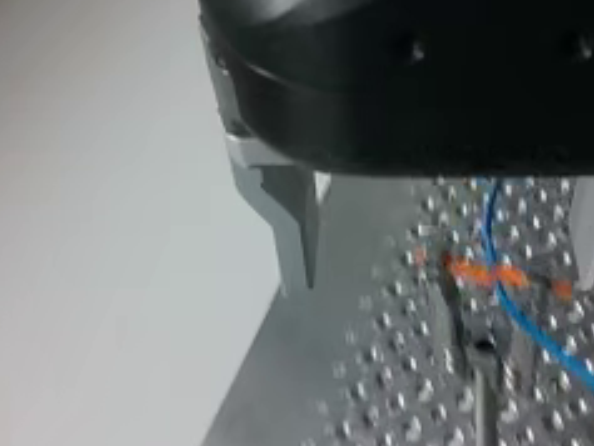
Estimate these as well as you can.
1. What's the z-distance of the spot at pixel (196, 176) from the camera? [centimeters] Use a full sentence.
Seen from the camera, the spot at pixel (196, 176) lies at a depth of 48.6 centimeters.
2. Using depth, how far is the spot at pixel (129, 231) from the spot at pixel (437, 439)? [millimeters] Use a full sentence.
The spot at pixel (129, 231) and the spot at pixel (437, 439) sit about 228 millimeters from each other.
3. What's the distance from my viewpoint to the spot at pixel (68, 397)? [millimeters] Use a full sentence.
From where the picture was taken, the spot at pixel (68, 397) is about 397 millimeters away.
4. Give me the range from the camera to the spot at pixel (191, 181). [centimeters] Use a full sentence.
Measured from the camera, the spot at pixel (191, 181) is 48.3 centimeters away.
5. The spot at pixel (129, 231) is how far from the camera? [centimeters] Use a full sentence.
The spot at pixel (129, 231) lies at roughly 46.6 centimeters from the camera.
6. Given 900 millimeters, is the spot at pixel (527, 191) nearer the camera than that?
yes
